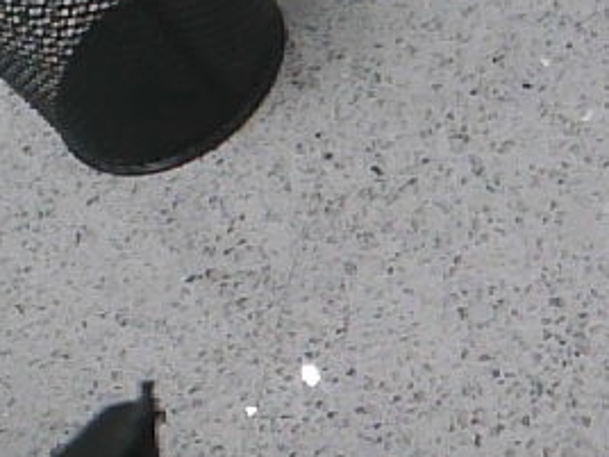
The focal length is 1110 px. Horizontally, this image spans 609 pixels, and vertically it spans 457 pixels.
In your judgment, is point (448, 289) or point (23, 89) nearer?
point (448, 289)

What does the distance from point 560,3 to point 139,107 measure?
0.129 meters

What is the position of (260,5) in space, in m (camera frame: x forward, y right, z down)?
(0.351, -0.014, -0.070)

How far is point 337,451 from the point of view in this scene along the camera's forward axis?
0.928 ft

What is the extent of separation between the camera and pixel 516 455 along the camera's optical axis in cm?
26.4

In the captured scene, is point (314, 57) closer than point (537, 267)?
No

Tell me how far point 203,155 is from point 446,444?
0.415 ft

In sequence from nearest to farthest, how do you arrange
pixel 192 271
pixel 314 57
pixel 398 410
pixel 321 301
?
pixel 398 410
pixel 321 301
pixel 192 271
pixel 314 57

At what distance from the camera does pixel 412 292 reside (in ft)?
0.972

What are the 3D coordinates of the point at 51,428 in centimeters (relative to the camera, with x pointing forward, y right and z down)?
(32.1, -6.9, 5.5)

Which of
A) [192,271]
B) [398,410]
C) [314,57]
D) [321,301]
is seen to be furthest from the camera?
[314,57]

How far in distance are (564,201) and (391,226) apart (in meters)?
0.049

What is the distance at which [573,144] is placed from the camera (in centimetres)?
29.9

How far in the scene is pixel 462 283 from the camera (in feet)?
0.957

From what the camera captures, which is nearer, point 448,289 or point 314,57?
point 448,289

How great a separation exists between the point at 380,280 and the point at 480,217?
0.032 m

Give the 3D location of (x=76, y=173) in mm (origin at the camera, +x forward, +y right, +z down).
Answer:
(367, -73, -18)

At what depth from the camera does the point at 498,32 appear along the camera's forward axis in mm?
328

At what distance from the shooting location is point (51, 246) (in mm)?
355

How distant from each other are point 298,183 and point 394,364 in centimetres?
6.9

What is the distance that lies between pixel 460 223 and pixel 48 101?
126mm

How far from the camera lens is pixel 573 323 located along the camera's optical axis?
27.3 cm

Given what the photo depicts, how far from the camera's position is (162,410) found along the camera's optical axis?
1.014 ft
